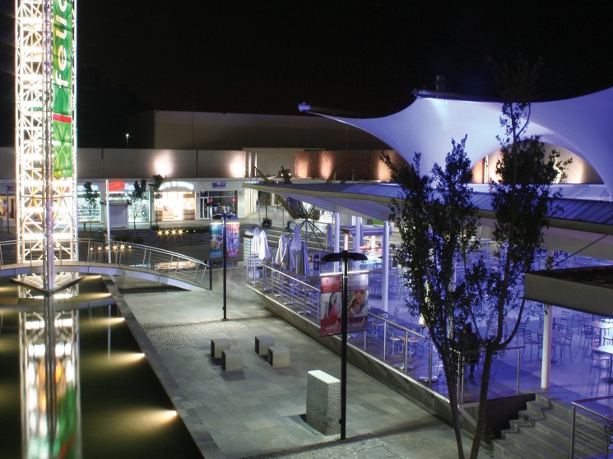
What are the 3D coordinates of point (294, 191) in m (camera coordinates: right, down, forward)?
(-0.40, -1.25, 22.19)

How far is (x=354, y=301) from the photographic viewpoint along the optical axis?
16275 millimetres

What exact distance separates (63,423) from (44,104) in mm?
13590

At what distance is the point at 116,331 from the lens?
19.9m

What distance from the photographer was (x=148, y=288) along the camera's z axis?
87.1ft

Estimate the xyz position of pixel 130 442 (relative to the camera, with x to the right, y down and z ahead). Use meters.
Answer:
(-2.98, 3.62, 11.65)

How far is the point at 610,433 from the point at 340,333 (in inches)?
322

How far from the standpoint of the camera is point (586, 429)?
10581 millimetres

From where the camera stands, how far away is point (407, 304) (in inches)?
334

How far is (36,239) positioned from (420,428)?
58.1ft

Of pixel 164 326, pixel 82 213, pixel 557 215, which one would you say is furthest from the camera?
pixel 82 213

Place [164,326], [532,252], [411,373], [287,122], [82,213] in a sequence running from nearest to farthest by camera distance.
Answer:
[532,252] → [411,373] → [164,326] → [82,213] → [287,122]

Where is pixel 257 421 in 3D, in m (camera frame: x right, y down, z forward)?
(-0.89, 3.55, 12.61)

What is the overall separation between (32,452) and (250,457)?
357cm

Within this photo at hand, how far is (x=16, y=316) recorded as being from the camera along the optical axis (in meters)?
22.0

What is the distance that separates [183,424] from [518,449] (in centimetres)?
573

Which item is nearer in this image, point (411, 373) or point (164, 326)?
point (411, 373)

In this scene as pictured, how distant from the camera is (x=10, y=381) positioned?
49.7ft

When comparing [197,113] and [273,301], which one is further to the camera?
[197,113]

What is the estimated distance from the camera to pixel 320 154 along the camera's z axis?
4136 cm

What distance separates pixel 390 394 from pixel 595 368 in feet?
13.7

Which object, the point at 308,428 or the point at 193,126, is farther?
the point at 193,126

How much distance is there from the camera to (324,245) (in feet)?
104
